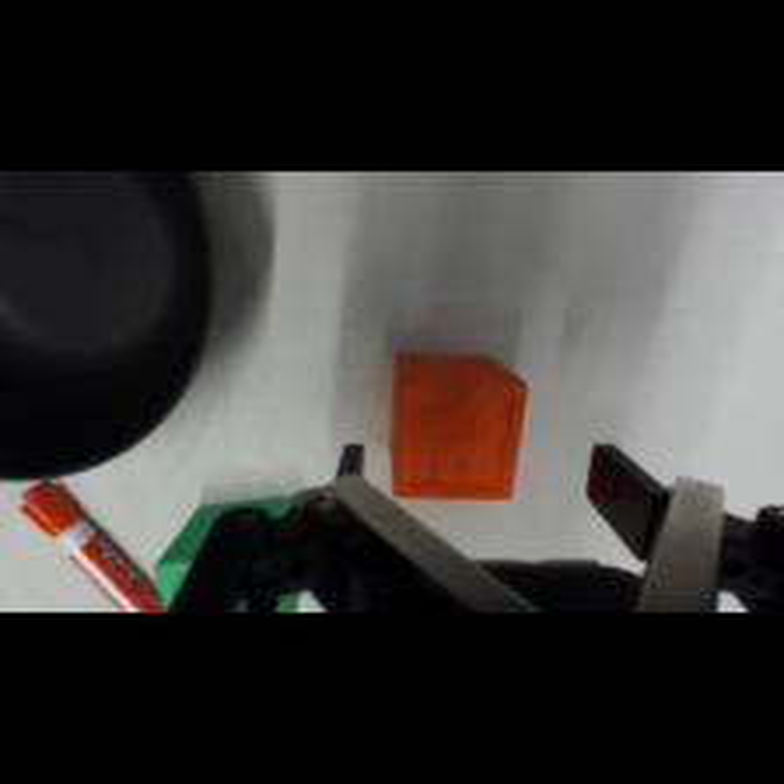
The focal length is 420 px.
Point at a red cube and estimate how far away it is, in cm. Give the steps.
Location: (460, 425)
Opposite edges: (394, 424), (520, 431)
Apparent span = √((520 - 394)² + (431 - 424)²) = 126 px
Physical span ≈ 5.3 cm
Depth = focal length · physical span / apparent span = 420 · 5.3 / 126 = 17.7 cm
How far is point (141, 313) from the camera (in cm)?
20.8
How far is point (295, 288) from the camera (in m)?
0.209
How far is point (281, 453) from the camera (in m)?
0.233
